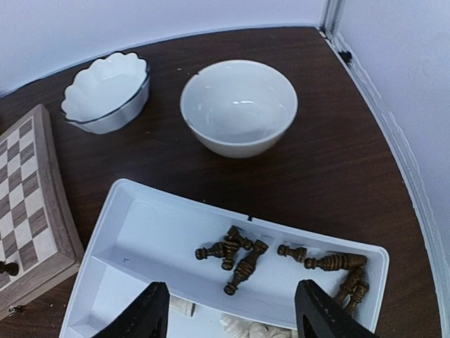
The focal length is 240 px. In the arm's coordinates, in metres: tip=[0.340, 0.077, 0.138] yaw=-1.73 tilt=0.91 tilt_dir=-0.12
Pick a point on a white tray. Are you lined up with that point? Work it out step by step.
White tray: pixel (149, 232)
Where the gripper would land if lowered vertically: (240, 289)
Gap right in the image: about -0.092 m
Gap up in the image: about 0.056 m
Image right, in the arm's axes = (cos(yaw), sin(yaw)) = (cos(-1.73), sin(-1.73)) = (-0.159, -0.987)
Image up, in the arm's axes = (-sin(yaw), cos(yaw)) = (0.987, -0.159)
Move = gap right * image right + gap up * image up = -0.092 * (-0.159, -0.987) + 0.056 * (0.987, -0.159) = (0.070, 0.082) m
Goal = tip + move = (0.340, 0.077) + (0.070, 0.082) = (0.410, 0.159) m
Distance to move = sqrt(0.070^2 + 0.082^2) = 0.108 m
Lined up (within 0.02 m)? 0.108 >= 0.02, so no
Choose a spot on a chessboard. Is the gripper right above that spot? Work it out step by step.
Chessboard: pixel (39, 239)
Where the gripper would land if lowered vertically: (240, 289)
Gap right in the image: about -0.227 m
Gap up in the image: about 0.031 m
Image right, in the arm's axes = (cos(yaw), sin(yaw)) = (cos(-1.73), sin(-1.73)) = (-0.159, -0.987)
Image up, in the arm's axes = (-sin(yaw), cos(yaw)) = (0.987, -0.159)
Move = gap right * image right + gap up * image up = -0.227 * (-0.159, -0.987) + 0.031 * (0.987, -0.159) = (0.067, 0.219) m
Goal = tip + move = (0.340, 0.077) + (0.067, 0.219) = (0.407, 0.296) m
Distance to move = sqrt(0.067^2 + 0.219^2) = 0.229 m
Lined up (within 0.02 m)? 0.229 >= 0.02, so no
